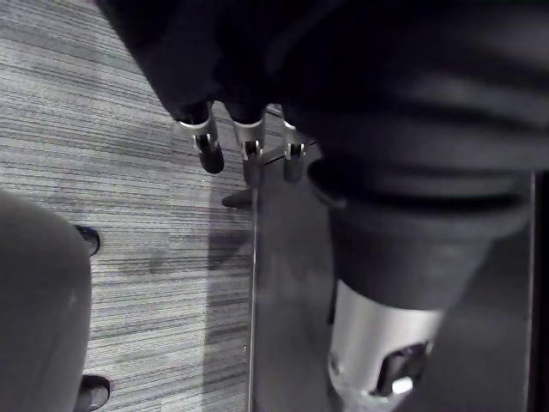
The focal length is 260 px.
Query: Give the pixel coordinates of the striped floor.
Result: <129, 154>
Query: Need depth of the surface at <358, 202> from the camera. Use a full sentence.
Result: The camera depth at the surface at <358, 202> is 6.6 cm.
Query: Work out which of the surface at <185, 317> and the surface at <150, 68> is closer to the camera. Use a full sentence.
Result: Comparing the surface at <185, 317> with the surface at <150, 68>, the nearer to the camera is the surface at <150, 68>.
